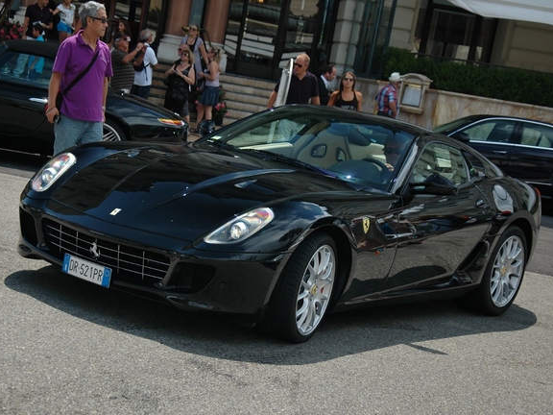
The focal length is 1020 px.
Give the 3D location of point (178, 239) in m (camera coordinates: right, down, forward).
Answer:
(-0.51, 0.17, 5.30)

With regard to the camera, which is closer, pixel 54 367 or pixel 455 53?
pixel 54 367

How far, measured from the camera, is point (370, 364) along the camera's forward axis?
5.65 meters

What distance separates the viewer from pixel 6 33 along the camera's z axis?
2078cm

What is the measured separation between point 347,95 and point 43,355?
9856mm

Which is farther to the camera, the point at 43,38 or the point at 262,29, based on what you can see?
the point at 262,29

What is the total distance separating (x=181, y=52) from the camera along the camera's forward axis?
17476 millimetres

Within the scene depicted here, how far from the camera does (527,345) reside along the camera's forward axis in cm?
699

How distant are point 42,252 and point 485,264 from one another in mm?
3331

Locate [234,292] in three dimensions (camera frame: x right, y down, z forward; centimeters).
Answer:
(-22, 44, 528)

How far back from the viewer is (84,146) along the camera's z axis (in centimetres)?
647

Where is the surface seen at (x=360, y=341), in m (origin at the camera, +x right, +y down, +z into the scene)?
(0.50, 0.80, 6.16)

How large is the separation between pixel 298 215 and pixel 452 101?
55.8 ft

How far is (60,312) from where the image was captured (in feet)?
17.8

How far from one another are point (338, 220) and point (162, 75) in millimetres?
17248

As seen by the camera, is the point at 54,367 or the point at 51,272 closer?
the point at 54,367

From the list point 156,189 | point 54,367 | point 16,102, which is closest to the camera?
point 54,367

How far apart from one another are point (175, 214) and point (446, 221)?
7.05 feet

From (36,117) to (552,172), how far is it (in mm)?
9073

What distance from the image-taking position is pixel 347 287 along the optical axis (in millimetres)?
5995

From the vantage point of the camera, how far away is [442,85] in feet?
73.6

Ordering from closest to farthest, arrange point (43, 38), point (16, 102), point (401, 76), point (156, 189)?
point (156, 189), point (16, 102), point (43, 38), point (401, 76)

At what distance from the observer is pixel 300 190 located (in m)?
5.91
